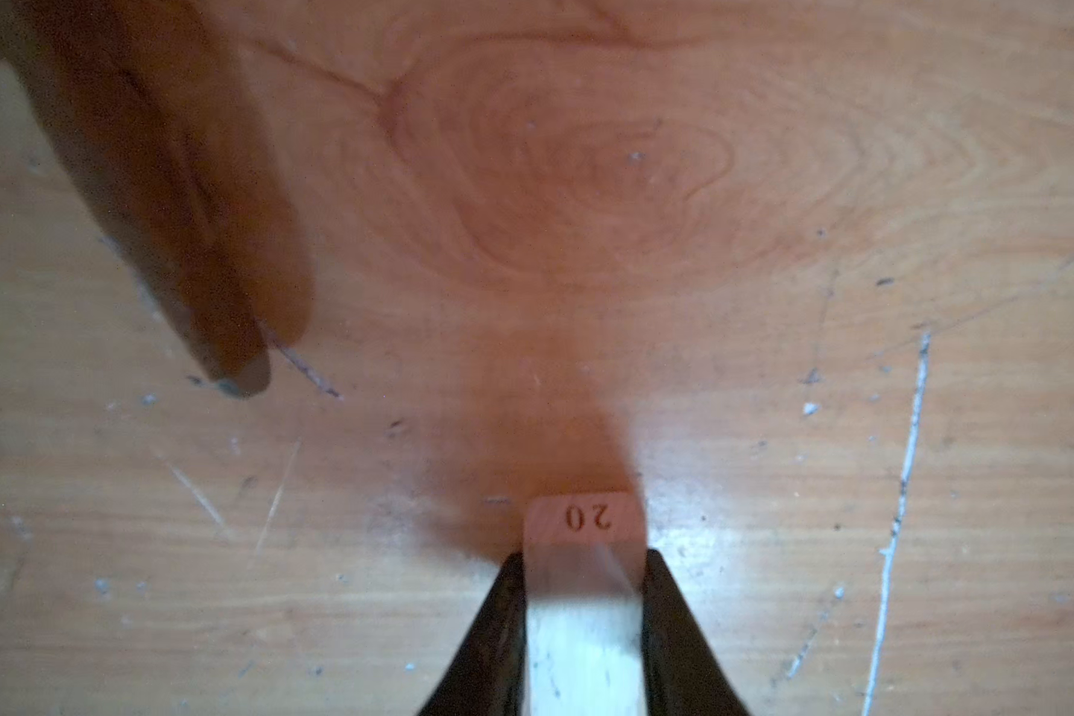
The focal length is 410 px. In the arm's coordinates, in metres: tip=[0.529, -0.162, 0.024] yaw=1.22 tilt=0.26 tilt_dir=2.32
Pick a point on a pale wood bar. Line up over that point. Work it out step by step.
Pale wood bar: pixel (582, 519)
Spot straight below the gripper: (583, 570)
Error right in the picture ≈ -0.001 m
Error up in the picture ≈ 0.018 m
Picture right, in the arm's axes = (cos(yaw), sin(yaw)) = (cos(1.22), sin(1.22)) = (0.344, 0.939)
Picture up, in the arm's axes = (-sin(yaw), cos(yaw)) = (-0.939, 0.344)
Move = error right × picture right + error up × picture up = -0.001 × (0.344, 0.939) + 0.018 × (-0.939, 0.344) = (-0.017, 0.005) m
Target = tip + move = (0.529, -0.162) + (-0.017, 0.005) = (0.512, -0.157) m
Distance to move = √((-0.017)² + 0.005²) = 0.018 m
Lined up already (within 0.02 m)? 0.018 < 0.02, so yes
